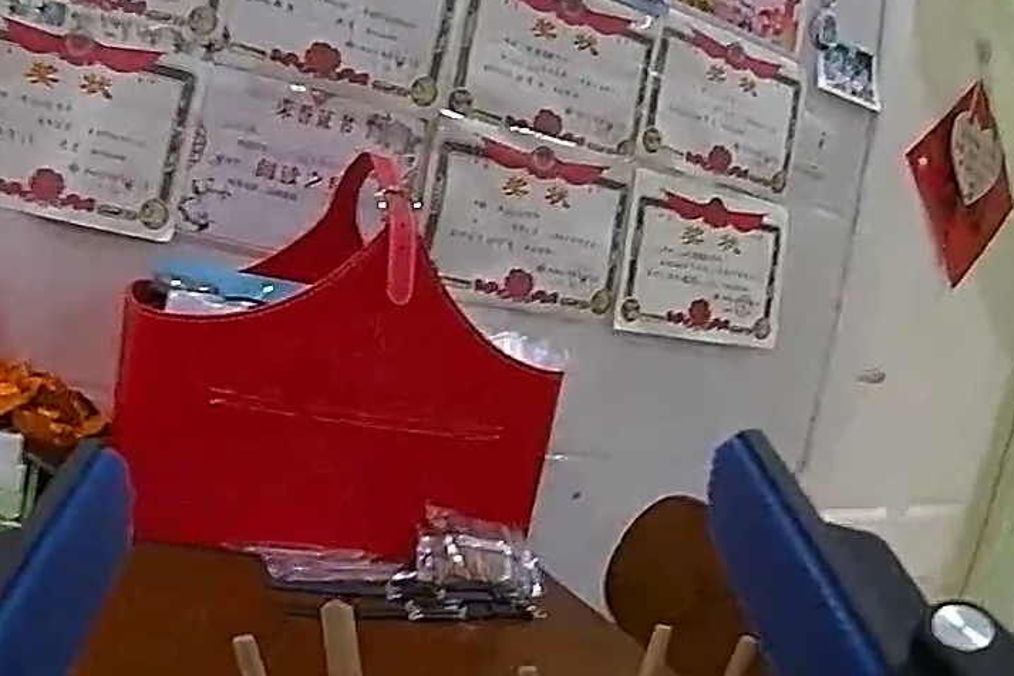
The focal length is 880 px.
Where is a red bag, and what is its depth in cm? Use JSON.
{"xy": [349, 406], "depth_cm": 74.5}
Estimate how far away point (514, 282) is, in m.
1.028
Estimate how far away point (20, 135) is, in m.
0.830
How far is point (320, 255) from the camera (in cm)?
92.9
